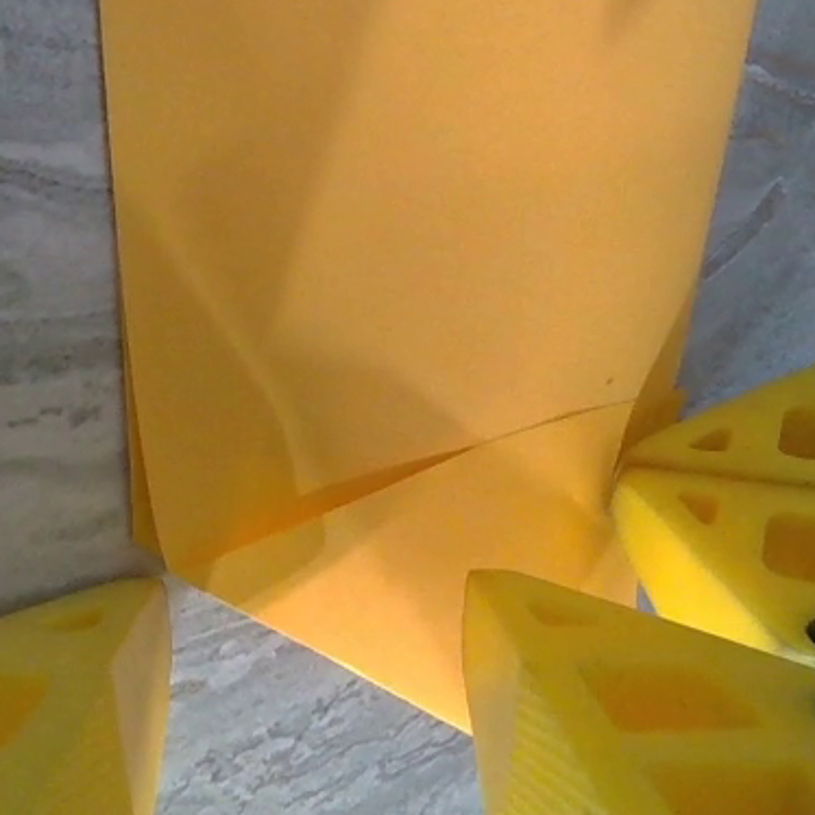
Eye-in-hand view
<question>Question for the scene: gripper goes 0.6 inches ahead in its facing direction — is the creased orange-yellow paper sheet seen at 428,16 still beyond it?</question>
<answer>yes</answer>
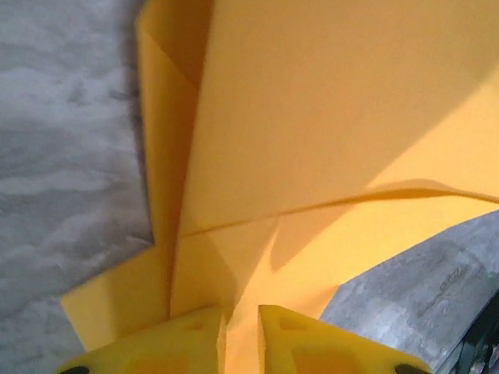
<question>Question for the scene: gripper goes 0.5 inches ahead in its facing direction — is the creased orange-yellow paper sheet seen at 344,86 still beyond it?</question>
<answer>yes</answer>
